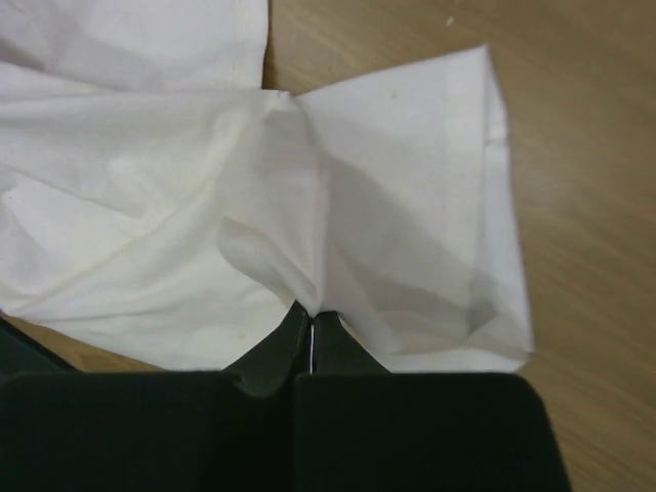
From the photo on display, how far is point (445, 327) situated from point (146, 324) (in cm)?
21.3

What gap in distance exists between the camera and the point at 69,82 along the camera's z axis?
25.8 centimetres

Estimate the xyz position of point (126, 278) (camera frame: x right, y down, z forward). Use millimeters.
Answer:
(-138, 20, 270)

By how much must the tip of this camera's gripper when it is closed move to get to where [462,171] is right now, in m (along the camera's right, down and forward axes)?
(0.085, -0.066, 0.092)

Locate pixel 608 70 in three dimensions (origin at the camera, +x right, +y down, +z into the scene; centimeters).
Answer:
(15.3, -9.8, 21.9)

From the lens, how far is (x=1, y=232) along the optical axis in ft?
0.96

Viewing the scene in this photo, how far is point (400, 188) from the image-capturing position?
25.3cm

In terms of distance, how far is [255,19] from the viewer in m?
0.24

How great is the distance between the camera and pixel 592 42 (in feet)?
0.71

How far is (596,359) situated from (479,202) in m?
0.13

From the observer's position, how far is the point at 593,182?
23.5cm

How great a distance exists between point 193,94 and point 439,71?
142 mm

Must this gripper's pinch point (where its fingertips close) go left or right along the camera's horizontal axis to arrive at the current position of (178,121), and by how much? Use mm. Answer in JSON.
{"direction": "left", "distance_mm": 85}

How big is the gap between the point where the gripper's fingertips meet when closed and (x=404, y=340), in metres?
0.14

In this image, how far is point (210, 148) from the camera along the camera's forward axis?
251mm

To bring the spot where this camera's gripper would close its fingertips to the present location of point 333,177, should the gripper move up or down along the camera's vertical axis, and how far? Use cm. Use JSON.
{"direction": "up", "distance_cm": 6.4}

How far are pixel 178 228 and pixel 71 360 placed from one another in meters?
0.19

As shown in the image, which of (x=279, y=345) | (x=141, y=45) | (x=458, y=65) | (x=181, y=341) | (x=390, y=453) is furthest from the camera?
(x=181, y=341)

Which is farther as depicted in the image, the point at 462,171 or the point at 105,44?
the point at 105,44

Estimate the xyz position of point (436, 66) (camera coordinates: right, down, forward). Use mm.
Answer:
(60, -103, 227)

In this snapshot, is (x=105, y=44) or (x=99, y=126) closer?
(x=99, y=126)

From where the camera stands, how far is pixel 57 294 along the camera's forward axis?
0.28 meters

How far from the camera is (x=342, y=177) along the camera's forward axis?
0.843 feet

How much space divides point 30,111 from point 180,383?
0.27m

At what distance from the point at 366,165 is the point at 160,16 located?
0.529 feet

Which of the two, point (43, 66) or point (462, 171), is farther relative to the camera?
point (43, 66)

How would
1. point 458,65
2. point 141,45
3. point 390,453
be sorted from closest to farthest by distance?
point 390,453
point 458,65
point 141,45
